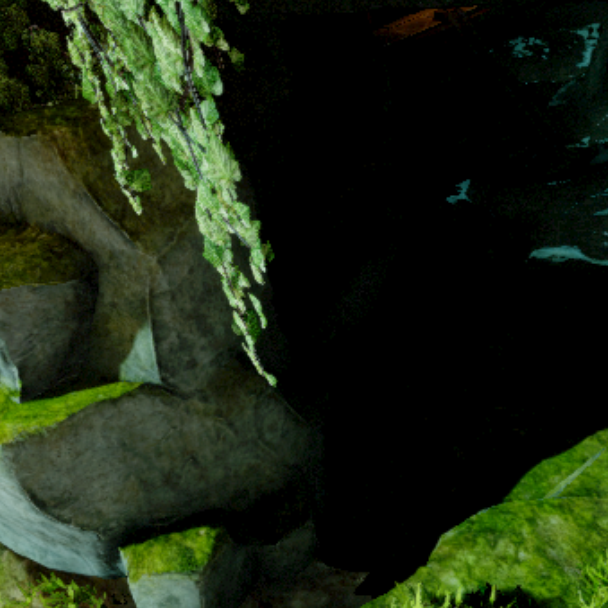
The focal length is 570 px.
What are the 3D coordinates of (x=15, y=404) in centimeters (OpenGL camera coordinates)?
(-262, -92, -501)

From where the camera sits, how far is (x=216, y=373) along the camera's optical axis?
5632 mm

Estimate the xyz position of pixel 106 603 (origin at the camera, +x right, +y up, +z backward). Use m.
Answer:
(-2.15, -3.27, -5.95)

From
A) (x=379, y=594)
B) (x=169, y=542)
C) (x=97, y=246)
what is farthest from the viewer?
(x=379, y=594)

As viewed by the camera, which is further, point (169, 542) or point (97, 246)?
point (169, 542)

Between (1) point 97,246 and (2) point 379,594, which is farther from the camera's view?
(2) point 379,594

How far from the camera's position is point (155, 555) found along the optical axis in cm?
530

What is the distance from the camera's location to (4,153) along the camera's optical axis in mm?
4955

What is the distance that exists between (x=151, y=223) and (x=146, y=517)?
2.92 meters

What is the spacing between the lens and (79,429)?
4943mm

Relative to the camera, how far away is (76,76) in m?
5.20

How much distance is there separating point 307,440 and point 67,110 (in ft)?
13.7

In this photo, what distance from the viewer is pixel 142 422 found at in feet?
17.2

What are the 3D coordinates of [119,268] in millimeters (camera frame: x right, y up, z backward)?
(-1623, 294, -4953)

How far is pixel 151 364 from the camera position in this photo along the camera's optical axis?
16.9 ft

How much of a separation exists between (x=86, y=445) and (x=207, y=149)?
359cm

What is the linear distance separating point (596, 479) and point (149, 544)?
5.10m

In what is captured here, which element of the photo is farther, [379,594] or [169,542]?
[379,594]

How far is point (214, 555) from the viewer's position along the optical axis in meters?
5.31

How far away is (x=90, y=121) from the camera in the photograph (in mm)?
4860

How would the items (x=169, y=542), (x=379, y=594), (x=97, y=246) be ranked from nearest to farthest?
(x=97, y=246), (x=169, y=542), (x=379, y=594)

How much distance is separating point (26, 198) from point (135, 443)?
96.2 inches

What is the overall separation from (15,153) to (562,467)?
6.88 meters
